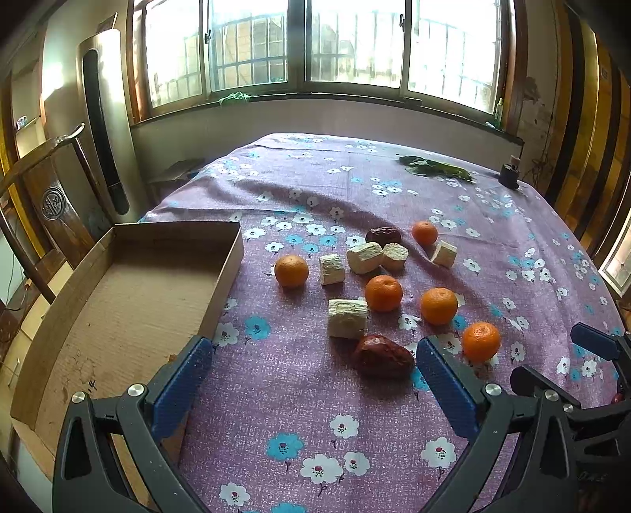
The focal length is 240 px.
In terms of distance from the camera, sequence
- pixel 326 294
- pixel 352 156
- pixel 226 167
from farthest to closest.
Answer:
pixel 352 156, pixel 226 167, pixel 326 294

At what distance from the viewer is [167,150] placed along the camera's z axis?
1.408 m

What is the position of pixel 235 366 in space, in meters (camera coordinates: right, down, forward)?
(-0.064, 0.080, 0.175)

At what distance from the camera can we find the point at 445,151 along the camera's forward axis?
109.5 cm

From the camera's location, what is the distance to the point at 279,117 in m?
1.184

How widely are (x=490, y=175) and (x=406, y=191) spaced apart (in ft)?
1.296

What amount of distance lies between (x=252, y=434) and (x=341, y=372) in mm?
83

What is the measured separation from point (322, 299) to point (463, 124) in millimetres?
1350

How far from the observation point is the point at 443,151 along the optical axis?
109.8 cm

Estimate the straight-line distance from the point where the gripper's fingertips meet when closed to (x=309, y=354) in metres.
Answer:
0.066

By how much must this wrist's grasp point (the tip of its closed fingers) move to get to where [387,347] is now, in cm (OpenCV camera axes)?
(5.1, 2.3, 3.0)

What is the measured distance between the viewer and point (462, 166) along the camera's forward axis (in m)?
0.546

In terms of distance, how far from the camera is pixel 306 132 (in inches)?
48.18

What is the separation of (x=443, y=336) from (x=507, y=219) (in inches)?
13.58

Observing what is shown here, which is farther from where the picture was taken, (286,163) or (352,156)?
(352,156)

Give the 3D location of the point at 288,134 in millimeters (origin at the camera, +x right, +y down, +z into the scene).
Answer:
(-85, -414, 680)

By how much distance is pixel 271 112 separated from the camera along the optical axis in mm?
1168

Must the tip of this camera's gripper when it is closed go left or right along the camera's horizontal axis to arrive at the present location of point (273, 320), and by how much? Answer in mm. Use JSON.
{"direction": "left", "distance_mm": 37}

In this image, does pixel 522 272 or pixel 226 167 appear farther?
pixel 226 167

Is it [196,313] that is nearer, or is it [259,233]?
[196,313]

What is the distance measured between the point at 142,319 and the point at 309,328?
166 millimetres

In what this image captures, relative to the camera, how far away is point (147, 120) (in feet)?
4.098

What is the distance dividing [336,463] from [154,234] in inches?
11.94

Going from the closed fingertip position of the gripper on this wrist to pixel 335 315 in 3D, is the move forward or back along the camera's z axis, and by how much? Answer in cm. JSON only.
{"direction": "forward", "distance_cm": 4.7}

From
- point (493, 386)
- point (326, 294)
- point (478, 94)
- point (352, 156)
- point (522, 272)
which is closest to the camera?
point (493, 386)

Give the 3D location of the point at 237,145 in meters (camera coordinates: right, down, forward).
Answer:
(-0.490, -0.760, 1.344)

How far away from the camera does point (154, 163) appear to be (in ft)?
4.865
